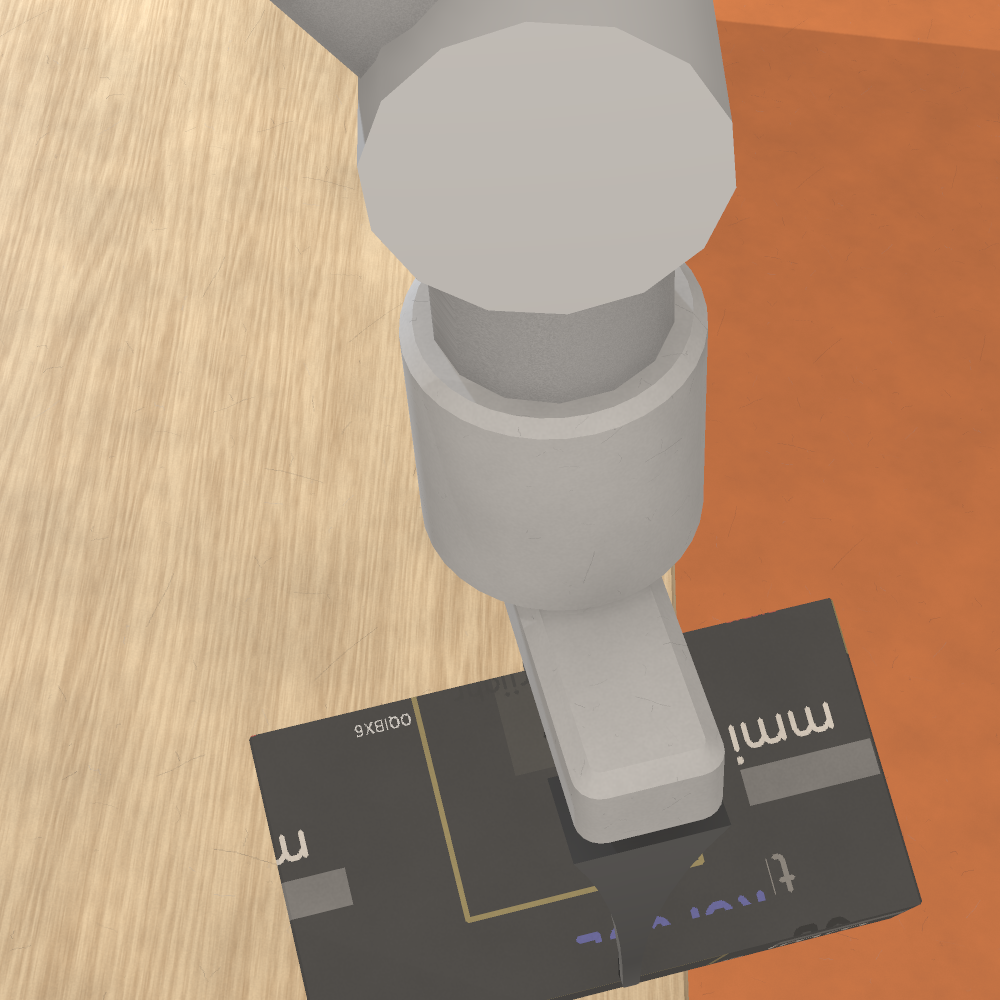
real distance the spot at (x=452, y=644) to the spot at (x=864, y=905) (cm) ... 30.4
camera depth of the box seen at (x=483, y=861) (cm) ... 61.6
closer one (the spot at (x=452, y=644), the spot at (x=398, y=770)) ... spot at (x=398, y=770)
viewer distance to the spot at (x=343, y=901) (cm) ... 61.2
